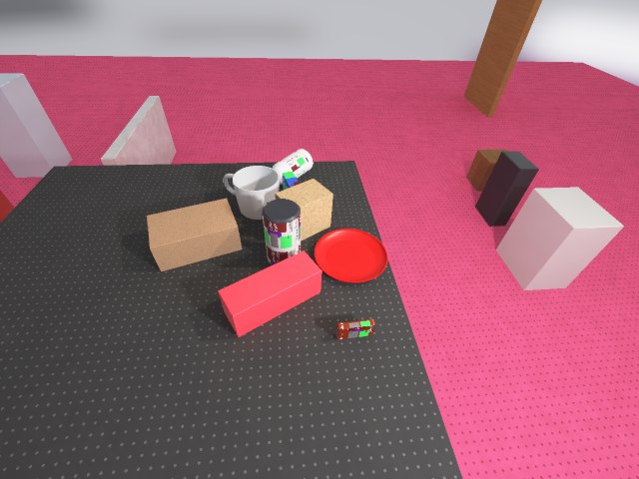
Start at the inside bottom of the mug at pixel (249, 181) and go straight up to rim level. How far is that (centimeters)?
7.4 centimetres
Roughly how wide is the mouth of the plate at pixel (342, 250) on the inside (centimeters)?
14.0 centimetres
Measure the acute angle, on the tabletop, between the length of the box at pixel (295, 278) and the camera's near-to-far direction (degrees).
53 deg
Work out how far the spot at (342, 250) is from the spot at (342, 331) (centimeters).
19.5 centimetres
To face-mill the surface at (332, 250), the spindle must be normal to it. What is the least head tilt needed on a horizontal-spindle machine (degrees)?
89 deg
